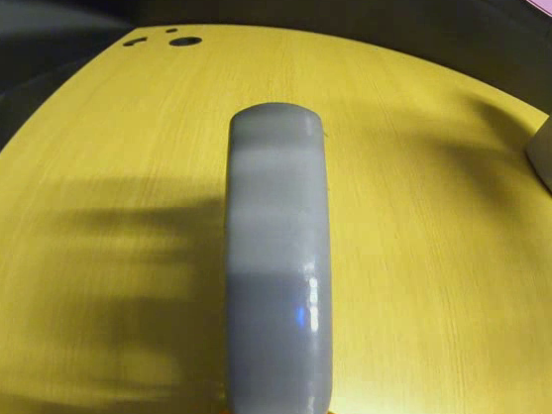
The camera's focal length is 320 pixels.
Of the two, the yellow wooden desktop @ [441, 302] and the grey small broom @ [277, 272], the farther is the yellow wooden desktop.
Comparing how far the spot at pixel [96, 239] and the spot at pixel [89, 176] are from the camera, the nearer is the spot at pixel [96, 239].
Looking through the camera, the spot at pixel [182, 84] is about 0.30 m away.
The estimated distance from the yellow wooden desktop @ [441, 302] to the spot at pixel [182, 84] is 0.31 m.
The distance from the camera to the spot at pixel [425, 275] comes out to 0.18 m.
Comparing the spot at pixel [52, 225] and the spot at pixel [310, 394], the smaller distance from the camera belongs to the spot at pixel [310, 394].
